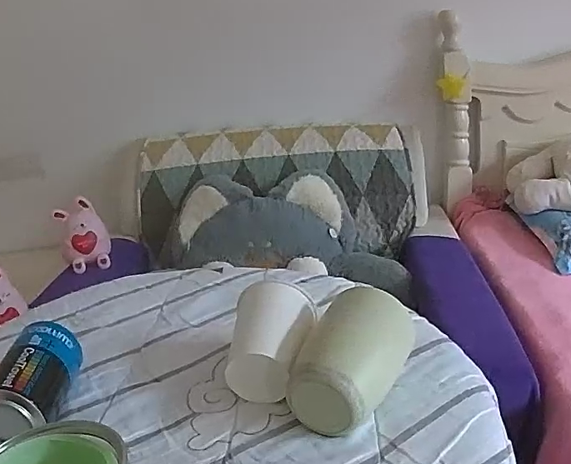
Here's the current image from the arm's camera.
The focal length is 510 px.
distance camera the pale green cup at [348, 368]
0.335 m
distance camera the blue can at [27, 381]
0.337 m
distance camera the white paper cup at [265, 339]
0.380 m
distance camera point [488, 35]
1.230 m
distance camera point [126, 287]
0.616 m
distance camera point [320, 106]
1.347 m
